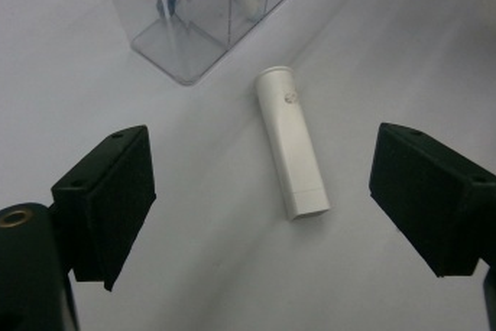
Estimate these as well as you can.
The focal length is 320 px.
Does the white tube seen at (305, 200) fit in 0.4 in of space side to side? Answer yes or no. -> No.
